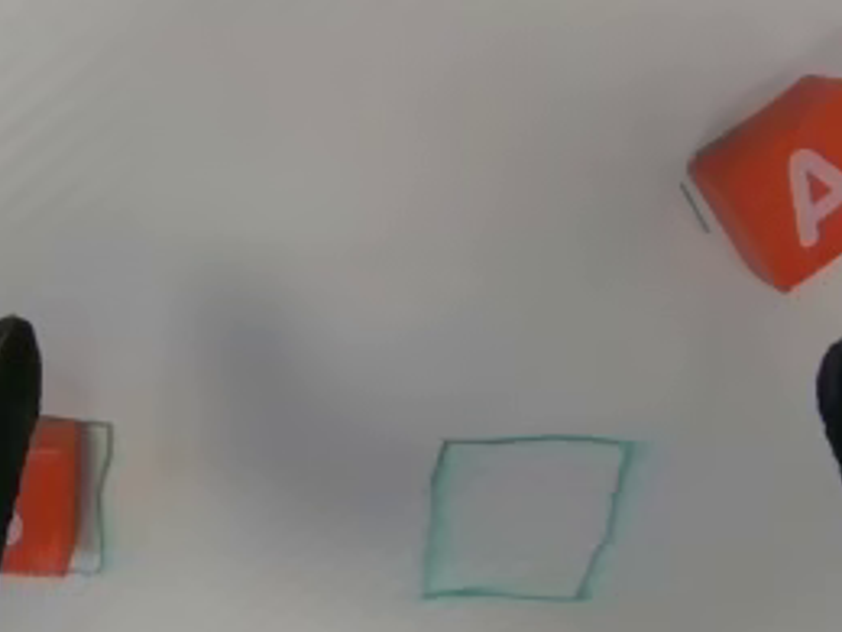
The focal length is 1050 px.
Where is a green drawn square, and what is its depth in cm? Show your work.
Location: (607, 455)
Endpoints: (433, 515), (617, 520)
Span in pixels = √((617 − 433)² + (520 − 515)²) = 184 px
True span ≈ 4.2 cm
Distance from the camera = focal length × true span / span in pixels = 1050 × 4.2 / 184 = 24.0 cm
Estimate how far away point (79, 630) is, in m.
0.235
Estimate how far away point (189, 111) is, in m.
0.197
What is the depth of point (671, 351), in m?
0.223
